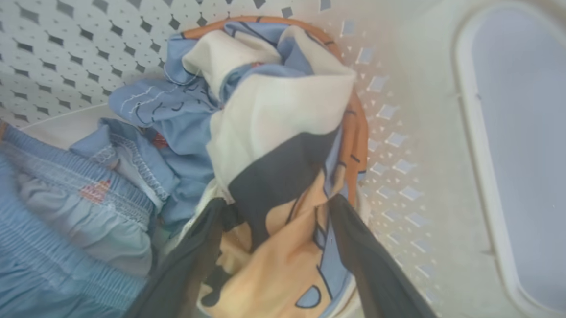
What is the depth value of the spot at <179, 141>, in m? 0.121 m
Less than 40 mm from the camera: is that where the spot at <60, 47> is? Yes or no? No
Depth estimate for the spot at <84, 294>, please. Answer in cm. 9.5 cm
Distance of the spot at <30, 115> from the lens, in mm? 108 mm
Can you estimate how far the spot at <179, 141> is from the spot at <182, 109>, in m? 0.019 m
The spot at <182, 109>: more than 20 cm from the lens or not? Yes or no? No
